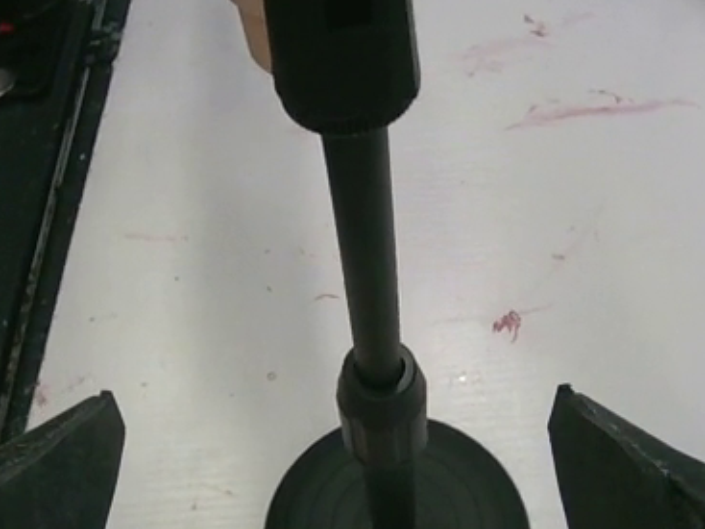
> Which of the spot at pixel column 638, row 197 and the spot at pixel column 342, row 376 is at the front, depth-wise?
the spot at pixel column 342, row 376
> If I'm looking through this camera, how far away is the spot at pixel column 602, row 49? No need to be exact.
49 centimeters
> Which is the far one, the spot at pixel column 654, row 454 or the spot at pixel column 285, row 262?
the spot at pixel column 285, row 262
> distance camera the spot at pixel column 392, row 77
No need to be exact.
10 centimeters
